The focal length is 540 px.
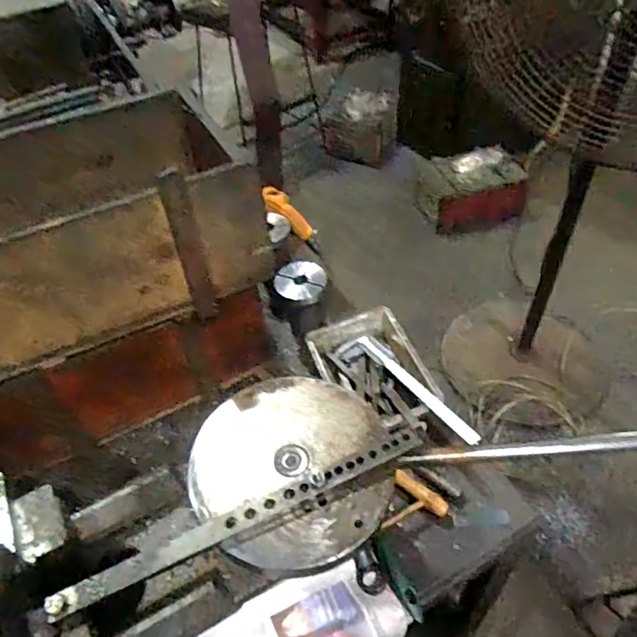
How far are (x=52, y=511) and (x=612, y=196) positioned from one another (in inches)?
75.77

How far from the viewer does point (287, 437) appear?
52.5 cm

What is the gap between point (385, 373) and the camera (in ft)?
2.333

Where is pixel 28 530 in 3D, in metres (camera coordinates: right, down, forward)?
(-0.255, 0.187, 0.476)

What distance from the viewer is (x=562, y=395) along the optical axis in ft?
5.052

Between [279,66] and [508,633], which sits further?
[279,66]

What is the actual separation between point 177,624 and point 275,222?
552 millimetres

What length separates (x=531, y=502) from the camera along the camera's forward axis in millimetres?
1331

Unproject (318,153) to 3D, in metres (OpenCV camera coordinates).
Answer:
(-0.002, -0.754, 2.475)

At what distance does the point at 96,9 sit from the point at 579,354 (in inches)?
58.50

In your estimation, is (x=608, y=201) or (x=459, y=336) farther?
(x=608, y=201)

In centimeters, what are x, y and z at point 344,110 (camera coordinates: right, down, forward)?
(12.2, -96.0, 249.8)

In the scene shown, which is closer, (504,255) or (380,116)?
(504,255)

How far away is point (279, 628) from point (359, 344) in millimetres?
360

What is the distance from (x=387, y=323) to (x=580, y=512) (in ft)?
2.923

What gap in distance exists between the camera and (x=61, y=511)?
496mm

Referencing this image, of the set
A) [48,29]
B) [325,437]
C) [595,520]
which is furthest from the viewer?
[595,520]

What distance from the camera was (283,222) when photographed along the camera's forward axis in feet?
2.712

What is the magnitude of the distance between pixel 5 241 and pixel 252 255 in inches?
9.53

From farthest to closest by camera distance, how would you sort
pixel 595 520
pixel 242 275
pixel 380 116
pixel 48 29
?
pixel 380 116 → pixel 595 520 → pixel 48 29 → pixel 242 275

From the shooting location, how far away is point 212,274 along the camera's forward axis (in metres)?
0.586

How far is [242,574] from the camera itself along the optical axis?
478mm

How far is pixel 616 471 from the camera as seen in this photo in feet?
4.568
